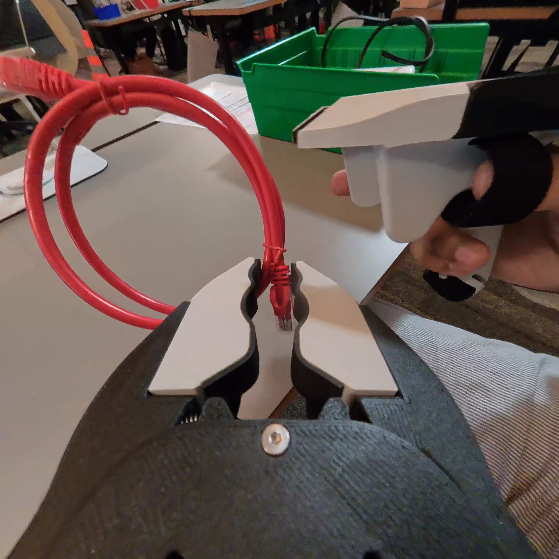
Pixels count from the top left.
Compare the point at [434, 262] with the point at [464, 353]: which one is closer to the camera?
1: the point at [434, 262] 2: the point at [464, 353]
1: the point at [434, 262]

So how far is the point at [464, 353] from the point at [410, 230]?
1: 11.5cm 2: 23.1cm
2: 23.1cm

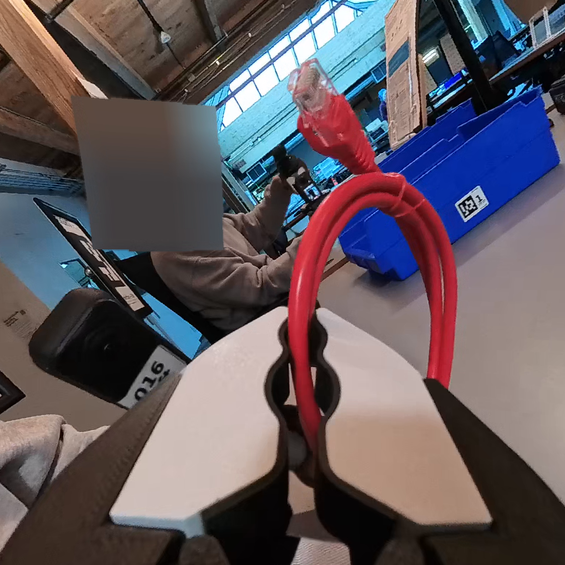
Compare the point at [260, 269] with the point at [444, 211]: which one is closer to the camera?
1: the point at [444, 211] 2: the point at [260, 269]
1: the point at [444, 211]

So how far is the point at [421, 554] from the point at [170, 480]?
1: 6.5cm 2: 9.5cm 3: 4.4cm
3: 4.4cm

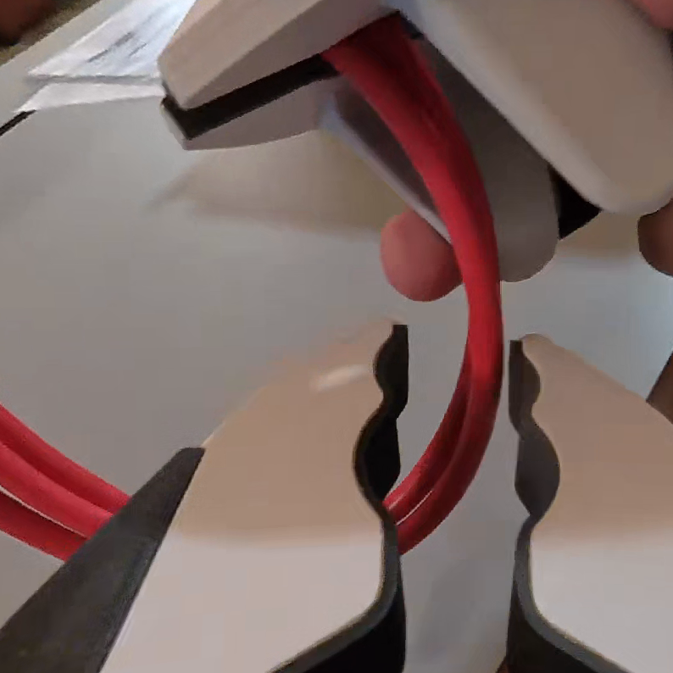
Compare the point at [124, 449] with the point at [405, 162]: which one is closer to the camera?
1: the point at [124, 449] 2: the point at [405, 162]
2: the point at [405, 162]

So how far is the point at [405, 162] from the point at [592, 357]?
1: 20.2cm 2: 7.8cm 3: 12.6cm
3: 12.6cm

